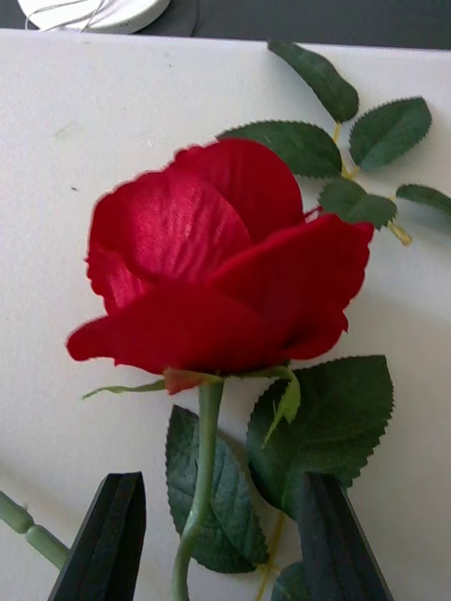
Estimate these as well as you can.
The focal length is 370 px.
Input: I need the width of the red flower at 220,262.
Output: 7.8 centimeters or so.
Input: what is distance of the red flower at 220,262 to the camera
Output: Looks like 8.8 centimeters.
